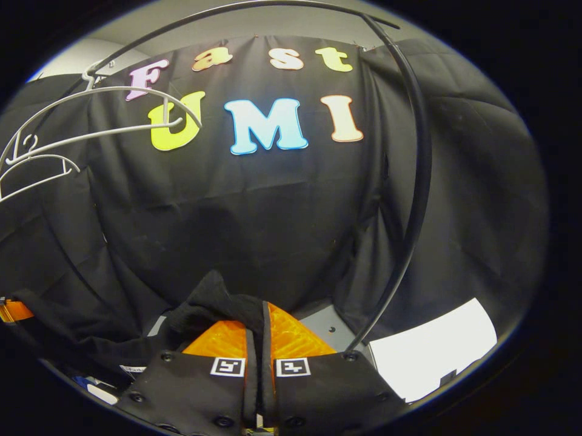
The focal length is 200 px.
Report the point-to-point distance between point (302, 208) and point (300, 314). (in cm) 82.9
Taking 30 centimetres as the threshold, is point (142, 327) beyond it from the camera? Yes
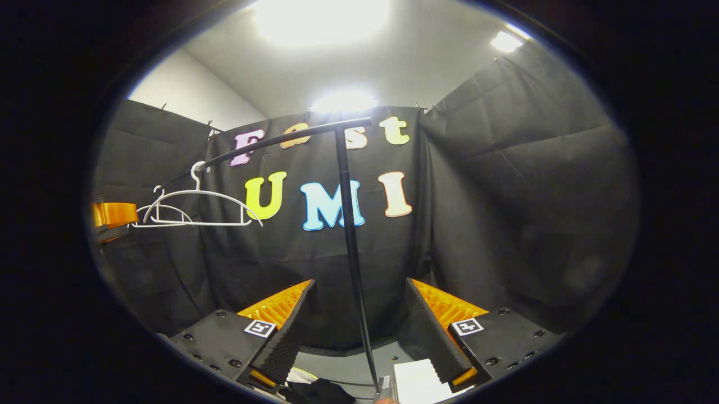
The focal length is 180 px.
Report the point-to-point distance between point (265, 175) and point (462, 201). (in cm) 119.0
Taking 50 centimetres as the threshold, is point (338, 110) beyond it from the camera? Yes
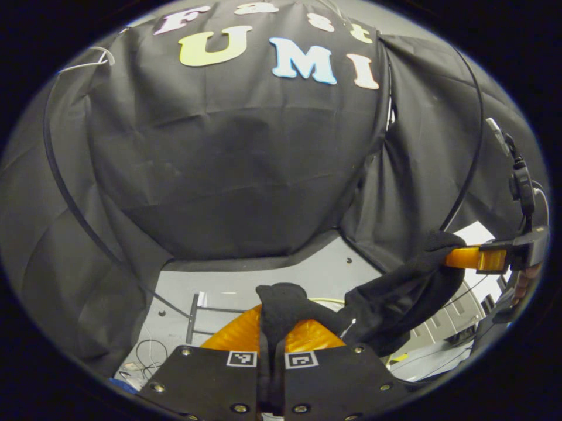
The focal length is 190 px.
Report the point-to-point distance between point (305, 336) and point (282, 93). (in cm) 79.8
Taking 48 centimetres as the threshold, is point (368, 188) beyond it from the camera? Yes
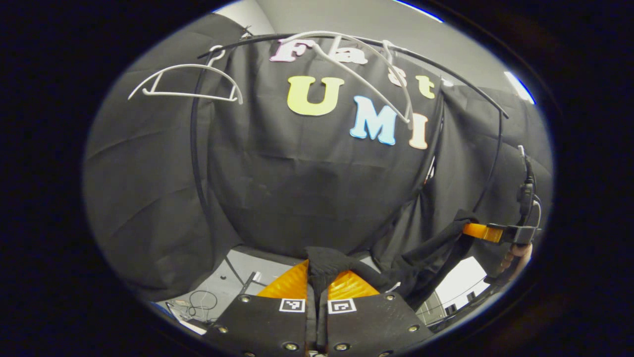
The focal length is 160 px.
Report the point-to-point distance between point (224, 213) and point (405, 175). (in cm) 129.0
Taking 200 centimetres as the threshold, is point (405, 175) beyond it from the camera? No
